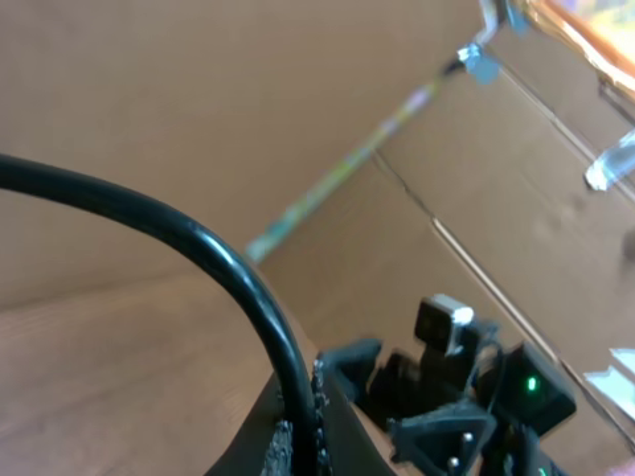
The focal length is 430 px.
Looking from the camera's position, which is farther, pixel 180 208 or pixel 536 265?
pixel 536 265

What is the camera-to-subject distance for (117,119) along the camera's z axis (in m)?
0.447

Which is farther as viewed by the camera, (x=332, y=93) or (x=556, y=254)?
(x=556, y=254)

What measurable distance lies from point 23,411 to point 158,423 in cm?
18.4

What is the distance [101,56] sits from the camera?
37.7cm

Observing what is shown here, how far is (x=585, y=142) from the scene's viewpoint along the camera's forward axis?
0.834 meters

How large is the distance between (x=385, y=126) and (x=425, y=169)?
134mm

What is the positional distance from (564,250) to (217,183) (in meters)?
0.685

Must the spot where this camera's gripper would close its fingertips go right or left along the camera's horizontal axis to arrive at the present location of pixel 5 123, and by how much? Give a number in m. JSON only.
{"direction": "left", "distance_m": 0.270}

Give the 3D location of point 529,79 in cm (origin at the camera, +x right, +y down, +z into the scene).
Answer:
(42.6, -31.8, 86.7)

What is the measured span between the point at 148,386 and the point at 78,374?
0.354ft

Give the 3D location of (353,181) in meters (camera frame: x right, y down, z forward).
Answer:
(0.086, -0.134, 1.030)

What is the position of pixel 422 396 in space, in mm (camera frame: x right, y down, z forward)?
(91, 137, 373)

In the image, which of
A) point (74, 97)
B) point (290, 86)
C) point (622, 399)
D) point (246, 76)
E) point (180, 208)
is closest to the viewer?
point (74, 97)

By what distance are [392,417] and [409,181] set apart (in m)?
0.671

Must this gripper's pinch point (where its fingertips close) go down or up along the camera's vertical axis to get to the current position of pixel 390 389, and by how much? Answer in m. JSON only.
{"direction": "down", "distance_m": 0.112}

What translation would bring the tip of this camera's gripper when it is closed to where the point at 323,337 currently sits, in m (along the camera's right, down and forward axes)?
(0.018, 0.218, 0.994)

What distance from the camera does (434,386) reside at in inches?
14.51

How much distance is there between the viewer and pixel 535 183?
0.877 metres

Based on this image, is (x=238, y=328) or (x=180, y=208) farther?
(x=238, y=328)

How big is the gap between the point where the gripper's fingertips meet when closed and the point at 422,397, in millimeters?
311

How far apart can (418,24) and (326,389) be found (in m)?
0.742

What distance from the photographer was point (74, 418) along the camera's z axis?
0.552m

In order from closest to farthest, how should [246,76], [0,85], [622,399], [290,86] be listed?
[0,85]
[246,76]
[290,86]
[622,399]

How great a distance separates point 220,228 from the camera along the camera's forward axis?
85.4cm

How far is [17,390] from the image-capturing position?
0.523 metres

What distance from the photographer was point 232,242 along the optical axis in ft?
3.167
